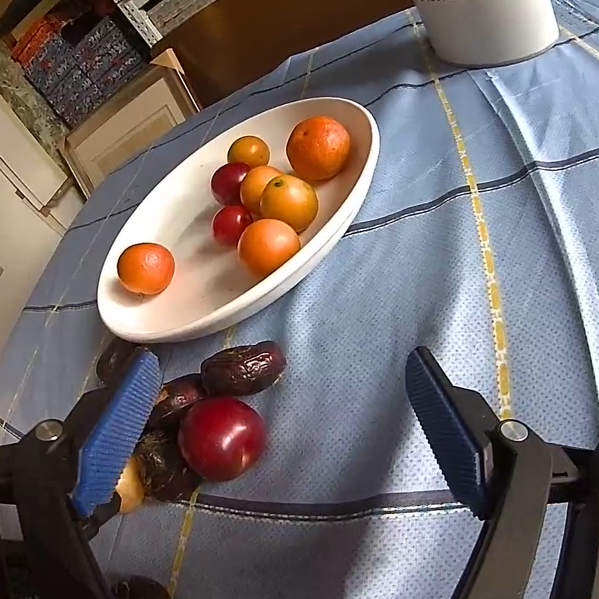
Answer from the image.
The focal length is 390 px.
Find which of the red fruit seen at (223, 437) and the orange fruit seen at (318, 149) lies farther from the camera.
I think the orange fruit.
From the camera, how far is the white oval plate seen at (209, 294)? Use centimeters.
26.3 centimeters.
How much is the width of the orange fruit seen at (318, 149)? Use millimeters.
Looks like 45 millimeters.
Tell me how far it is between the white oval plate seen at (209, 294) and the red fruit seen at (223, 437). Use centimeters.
Just about 12.4 centimeters.
